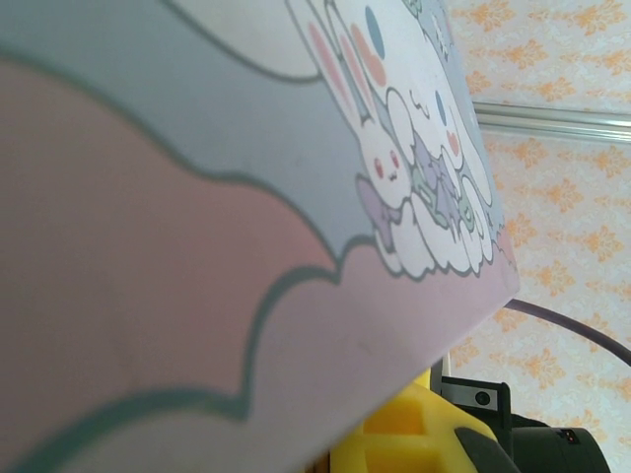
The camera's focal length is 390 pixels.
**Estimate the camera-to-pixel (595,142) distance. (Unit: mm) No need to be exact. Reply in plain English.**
I'd say 649 millimetres.

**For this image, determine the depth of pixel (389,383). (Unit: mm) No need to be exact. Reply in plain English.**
Maybe 65 millimetres.

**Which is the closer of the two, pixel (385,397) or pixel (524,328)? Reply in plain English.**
That's pixel (385,397).

